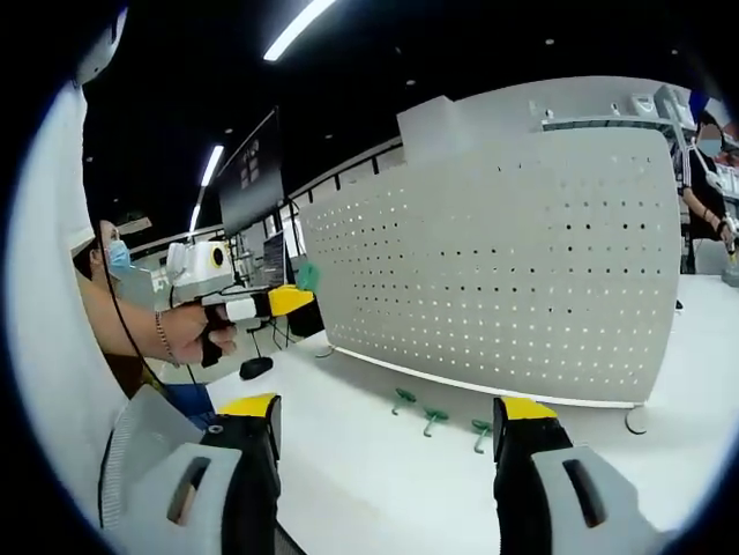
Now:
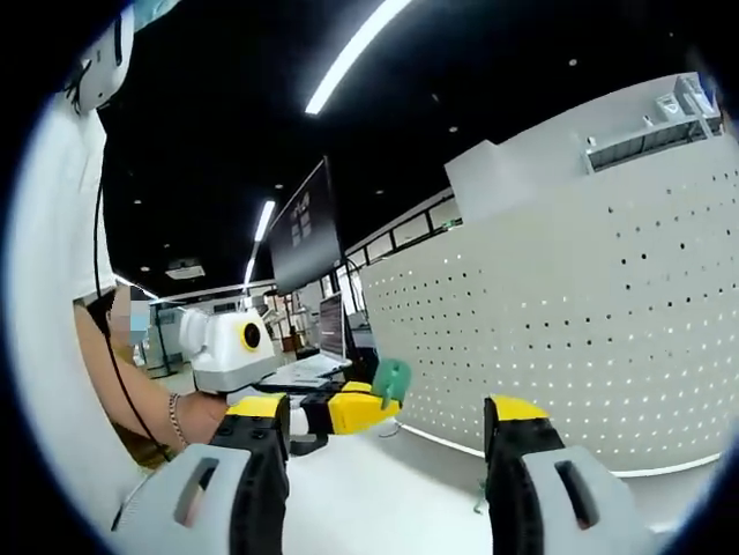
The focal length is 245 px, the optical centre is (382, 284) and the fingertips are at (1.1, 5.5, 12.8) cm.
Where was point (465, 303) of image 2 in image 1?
[400, 241]
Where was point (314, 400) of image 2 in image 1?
[259, 292]
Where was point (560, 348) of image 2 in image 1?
[488, 291]
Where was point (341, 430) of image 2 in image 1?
[276, 311]
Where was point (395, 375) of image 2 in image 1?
[309, 274]
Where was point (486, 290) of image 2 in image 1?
[421, 231]
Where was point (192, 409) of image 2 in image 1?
[175, 318]
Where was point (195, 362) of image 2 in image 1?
[177, 281]
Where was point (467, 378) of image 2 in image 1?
[397, 309]
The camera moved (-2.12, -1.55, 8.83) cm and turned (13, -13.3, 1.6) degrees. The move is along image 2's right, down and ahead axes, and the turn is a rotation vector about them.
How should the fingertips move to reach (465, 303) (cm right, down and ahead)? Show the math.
Same point in image 1: (400, 241)
Lens distortion: too large to triangulate
Depth by eye ≈ 32.3 cm
Right of the camera ≈ 11.4 cm
Down from the camera ≈ 2.6 cm
From the fingertips = (right, down, depth) − fingertips = (11.4, 2.6, 32.3) − (1.1, 5.5, 12.8) = (10.3, -2.9, 19.5) cm
Is that point where the fingertips would close? no
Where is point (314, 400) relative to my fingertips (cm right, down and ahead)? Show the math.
Same point in image 1: (259, 292)
Lens distortion: too large to triangulate
Depth by eye ≈ 15.1 cm
Right of the camera ≈ -4.7 cm
Down from the camera ≈ 8.0 cm
From the fingertips = (right, down, depth) − fingertips = (-4.7, 8.0, 15.1) − (1.1, 5.5, 12.8) = (-5.8, 2.5, 2.3) cm
Is that point where the fingertips would close? no
